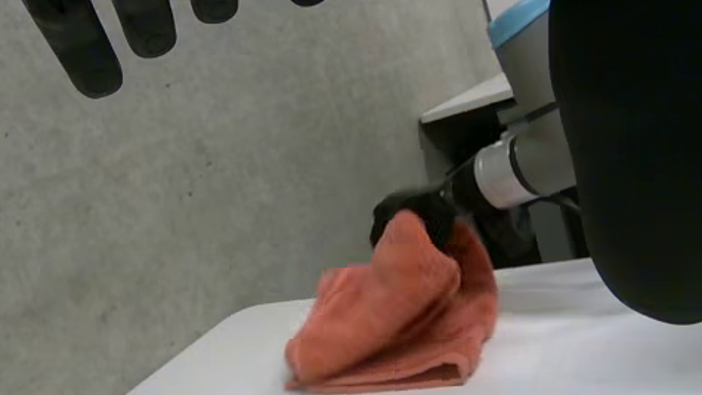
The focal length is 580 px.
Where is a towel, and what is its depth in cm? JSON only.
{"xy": [398, 323], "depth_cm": 56.3}
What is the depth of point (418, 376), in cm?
54.5
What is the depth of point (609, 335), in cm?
50.1
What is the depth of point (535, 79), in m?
0.500
